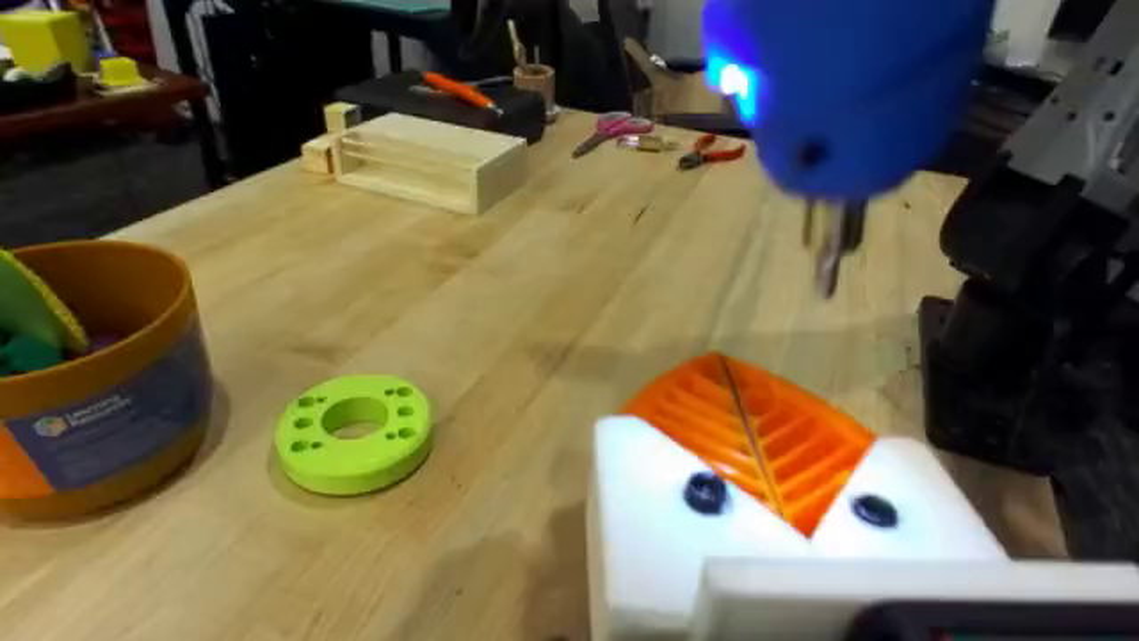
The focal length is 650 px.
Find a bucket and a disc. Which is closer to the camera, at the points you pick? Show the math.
Bucket: at (107, 401), depth ~ 30.3 cm
Disc: at (353, 433), depth ~ 39.1 cm
Depths: 30.3 < 39.1
Answer: bucket
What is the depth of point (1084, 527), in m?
0.364
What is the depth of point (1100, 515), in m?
0.369
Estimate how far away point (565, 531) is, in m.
0.343
